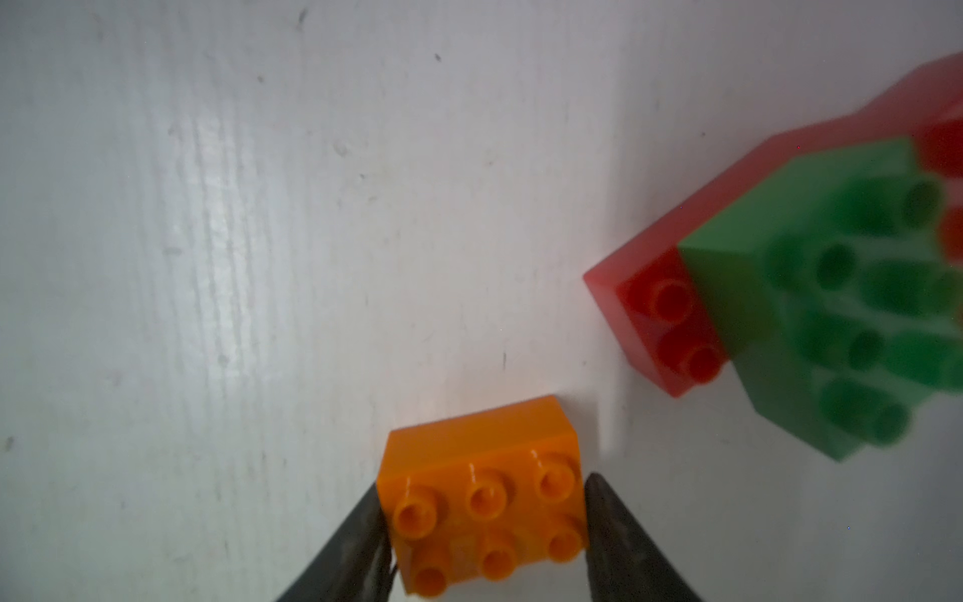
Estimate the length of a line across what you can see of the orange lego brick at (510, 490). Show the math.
Real size ≈ 4.5 cm
Endpoints: (386, 519), (580, 474)
Size in pixels = √((580 - 386)² + (519 - 474)²) = 199 px
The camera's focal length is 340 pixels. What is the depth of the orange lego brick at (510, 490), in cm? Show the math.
Distance from the camera = focal length × real size / size in pixels = 340 × 4.5 / 199 = 7.7 cm
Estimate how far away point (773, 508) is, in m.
0.116
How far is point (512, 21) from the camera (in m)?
0.079
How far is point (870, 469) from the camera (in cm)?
11.8
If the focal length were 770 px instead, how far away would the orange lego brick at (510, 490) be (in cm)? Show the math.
Distance from the camera = focal length × real size / size in pixels = 770 × 4.5 / 199 = 17.4 cm
